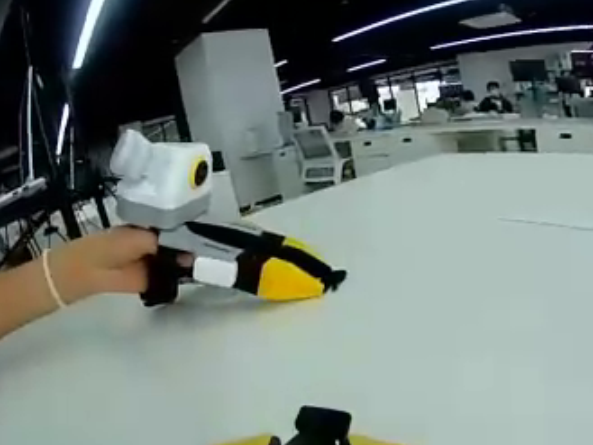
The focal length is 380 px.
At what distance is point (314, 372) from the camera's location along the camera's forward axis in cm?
20.5

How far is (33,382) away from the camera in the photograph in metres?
0.248

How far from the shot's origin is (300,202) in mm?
687

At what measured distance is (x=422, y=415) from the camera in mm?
149

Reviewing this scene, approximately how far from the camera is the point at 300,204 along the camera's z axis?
0.674 m

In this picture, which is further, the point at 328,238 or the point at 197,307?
the point at 328,238

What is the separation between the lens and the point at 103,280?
0.292 metres

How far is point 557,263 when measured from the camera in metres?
0.253

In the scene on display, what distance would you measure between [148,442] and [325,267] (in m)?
0.195

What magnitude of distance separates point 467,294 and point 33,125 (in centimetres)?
79.8

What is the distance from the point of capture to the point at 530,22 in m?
4.277

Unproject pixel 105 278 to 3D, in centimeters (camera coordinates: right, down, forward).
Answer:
(-16.4, 4.3, 29.3)

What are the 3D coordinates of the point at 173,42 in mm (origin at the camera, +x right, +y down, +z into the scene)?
(-1671, -2510, 4599)

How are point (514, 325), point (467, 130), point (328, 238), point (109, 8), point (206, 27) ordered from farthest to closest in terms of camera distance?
point (206, 27) > point (109, 8) > point (467, 130) > point (328, 238) > point (514, 325)

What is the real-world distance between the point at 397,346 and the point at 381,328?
0.082ft

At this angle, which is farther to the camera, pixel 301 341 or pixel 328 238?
pixel 328 238

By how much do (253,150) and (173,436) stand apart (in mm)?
4664

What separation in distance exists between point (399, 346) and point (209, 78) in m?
4.823

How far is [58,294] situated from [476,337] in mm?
327

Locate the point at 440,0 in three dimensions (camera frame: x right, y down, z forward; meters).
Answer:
(1.843, -3.032, 4.174)

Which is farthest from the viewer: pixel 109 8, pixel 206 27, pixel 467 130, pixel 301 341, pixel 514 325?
pixel 206 27

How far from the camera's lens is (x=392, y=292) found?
27.8 centimetres

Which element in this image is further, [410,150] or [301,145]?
[301,145]
